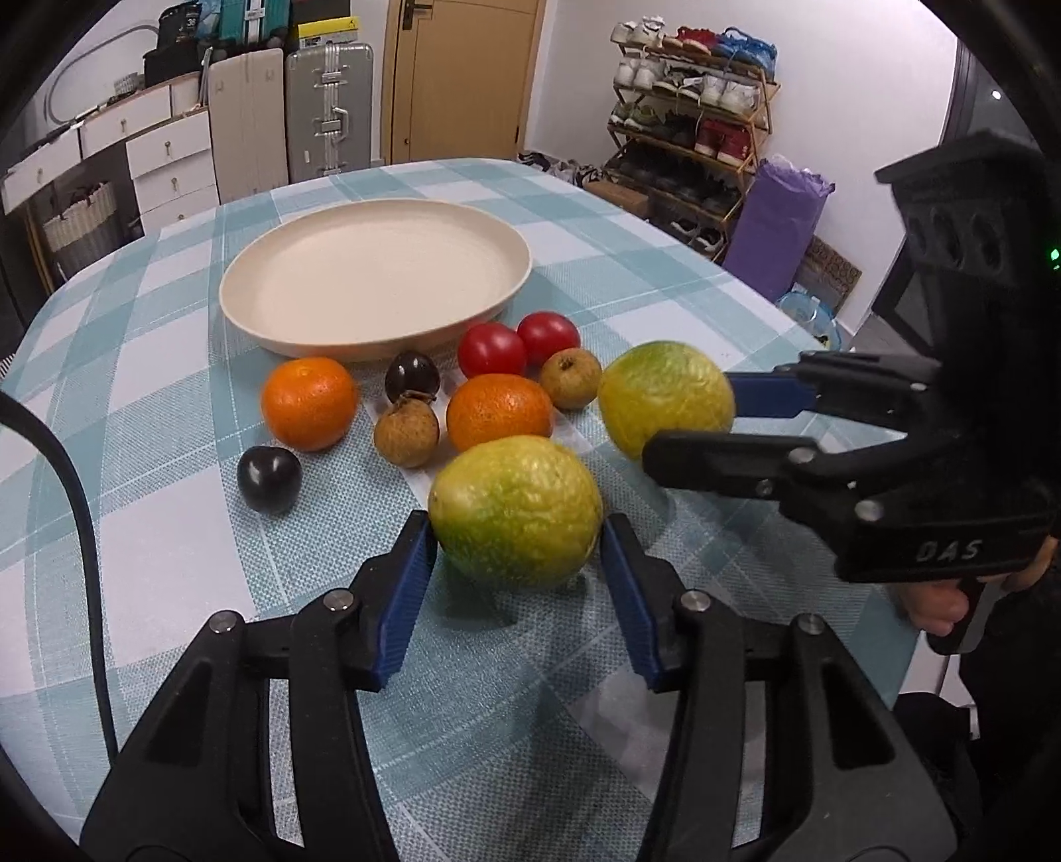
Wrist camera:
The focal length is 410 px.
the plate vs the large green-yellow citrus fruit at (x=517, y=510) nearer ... The large green-yellow citrus fruit
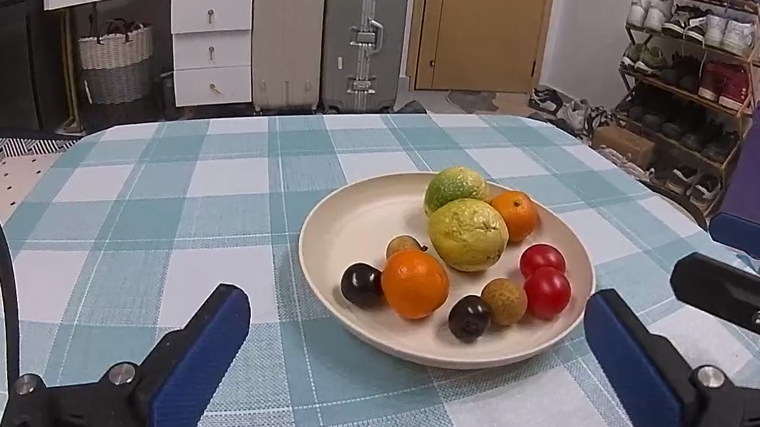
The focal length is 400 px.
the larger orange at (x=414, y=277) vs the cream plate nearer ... The larger orange
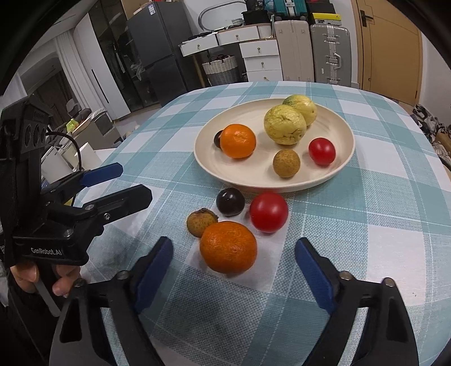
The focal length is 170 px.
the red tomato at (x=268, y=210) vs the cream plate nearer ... The red tomato
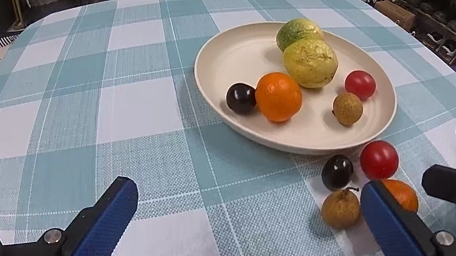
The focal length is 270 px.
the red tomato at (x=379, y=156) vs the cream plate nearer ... The red tomato
